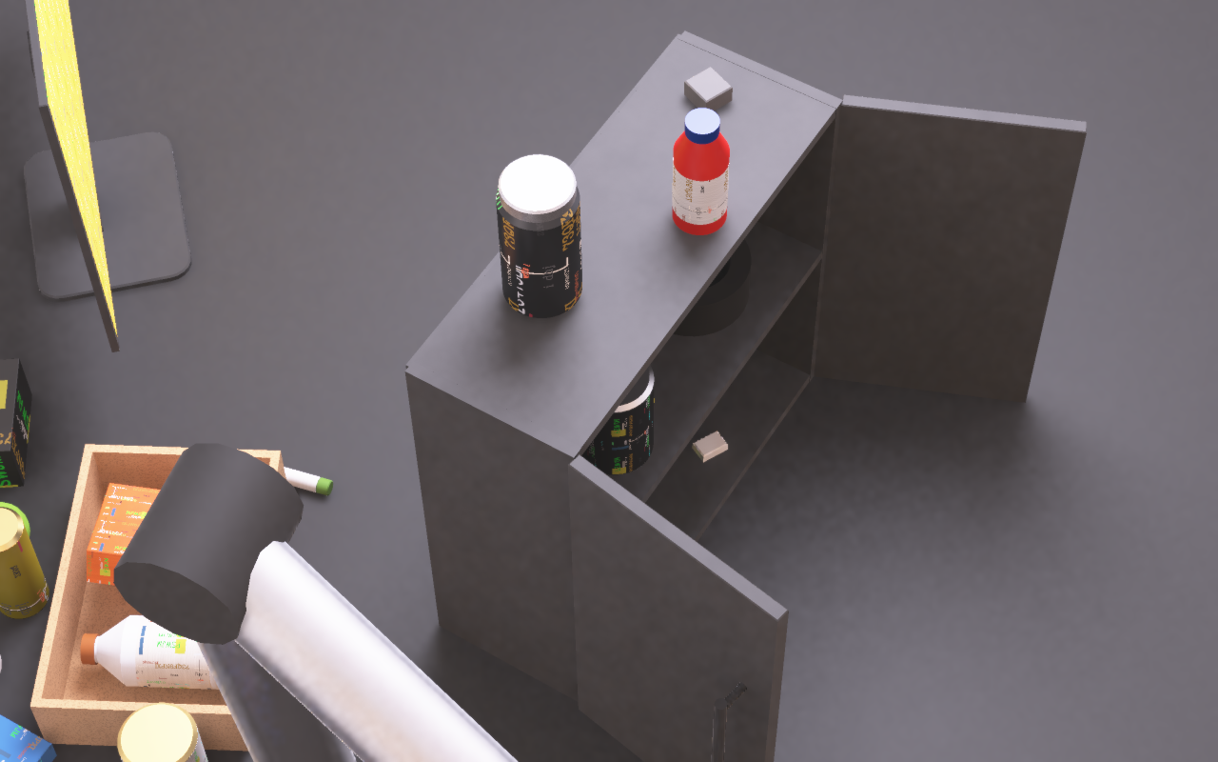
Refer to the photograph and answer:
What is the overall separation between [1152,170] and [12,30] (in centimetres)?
135.8

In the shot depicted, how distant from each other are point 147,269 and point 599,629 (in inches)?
30.75

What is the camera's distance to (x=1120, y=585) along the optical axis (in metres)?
2.423

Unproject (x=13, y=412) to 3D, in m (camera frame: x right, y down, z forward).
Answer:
(-0.615, 0.033, 2.479)

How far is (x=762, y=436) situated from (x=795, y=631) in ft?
0.749

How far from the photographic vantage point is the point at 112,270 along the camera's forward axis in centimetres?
266.0

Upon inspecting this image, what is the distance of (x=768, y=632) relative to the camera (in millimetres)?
1931

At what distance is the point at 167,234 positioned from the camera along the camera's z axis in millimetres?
2689

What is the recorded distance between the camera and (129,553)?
175.3 centimetres

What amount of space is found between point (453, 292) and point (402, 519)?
0.978 ft

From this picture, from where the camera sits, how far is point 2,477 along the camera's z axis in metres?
2.490

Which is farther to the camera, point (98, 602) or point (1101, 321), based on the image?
point (1101, 321)

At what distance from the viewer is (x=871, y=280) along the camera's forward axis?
2427mm

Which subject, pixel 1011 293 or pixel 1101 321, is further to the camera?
pixel 1101 321

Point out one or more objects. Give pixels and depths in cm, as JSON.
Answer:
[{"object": "monitor", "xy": [121, 184], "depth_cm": 273.3}, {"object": "bottle", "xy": [700, 174], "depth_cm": 207.0}]

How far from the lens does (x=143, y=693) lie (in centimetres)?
235.9

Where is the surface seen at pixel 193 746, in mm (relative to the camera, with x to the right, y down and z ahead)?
(-382, 336, 2209)

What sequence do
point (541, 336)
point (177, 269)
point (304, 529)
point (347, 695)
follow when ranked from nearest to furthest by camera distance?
point (347, 695)
point (541, 336)
point (304, 529)
point (177, 269)
